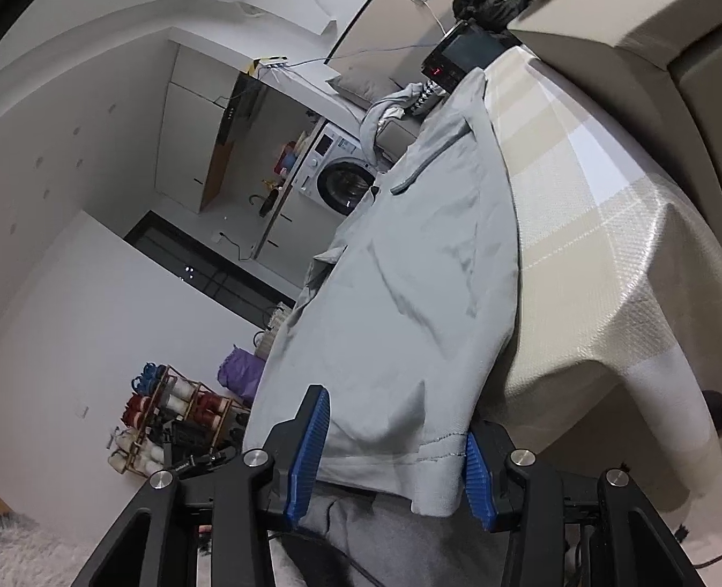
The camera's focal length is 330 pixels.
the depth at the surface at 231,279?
355.3 centimeters
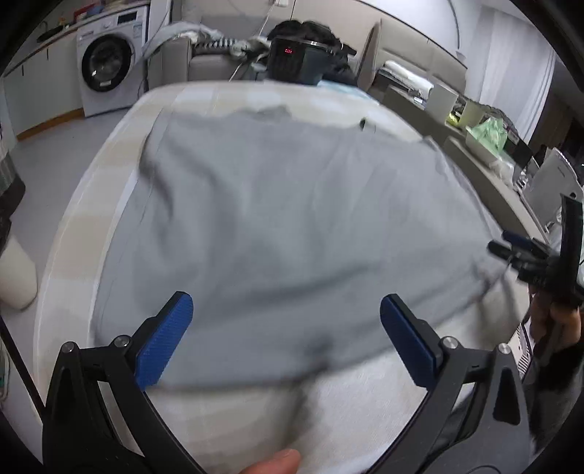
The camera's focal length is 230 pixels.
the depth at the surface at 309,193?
22.1 centimeters
